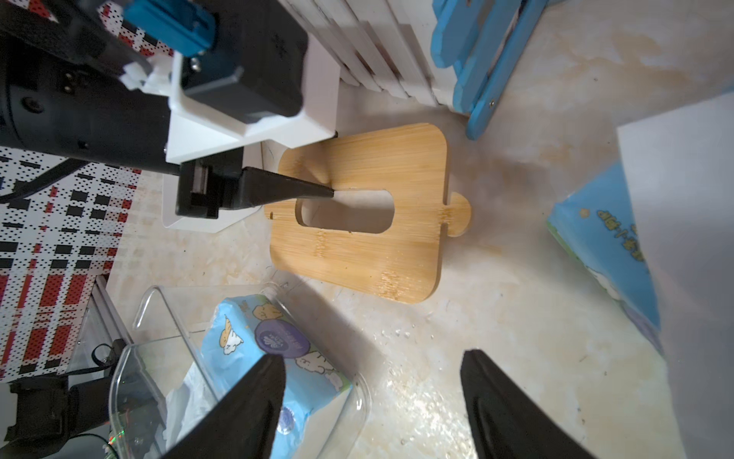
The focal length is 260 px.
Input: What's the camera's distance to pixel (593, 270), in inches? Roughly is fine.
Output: 5 inches
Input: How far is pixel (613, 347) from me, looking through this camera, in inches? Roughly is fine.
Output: 6 inches
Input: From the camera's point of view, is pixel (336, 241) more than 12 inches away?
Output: no
